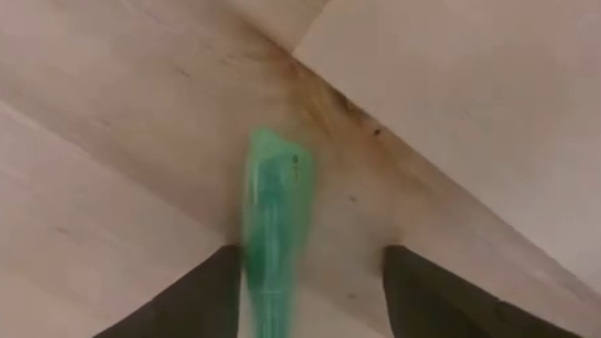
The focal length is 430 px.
**how far away is the green marker @ (273, 268) from the camera in this shot**
106 millimeters

**I'd like the distance from the camera to the spot at (198, 224).**
105 millimeters

**What depth does the camera see the spot at (585, 86) at?**
91 millimeters

**Is the spot at (530, 180) more than 160 millimeters from where the picture was taken? True or false?**
false

**Depth of the spot at (162, 76) from the viewer?**
90 millimeters

**Where along the depth axis is the spot at (316, 108), counting from the camera?**
93 millimeters

**The spot at (390, 16) — depth?**
86 millimeters

**How far into the scene is the spot at (575, 267), counting from the camera?**
109 millimeters

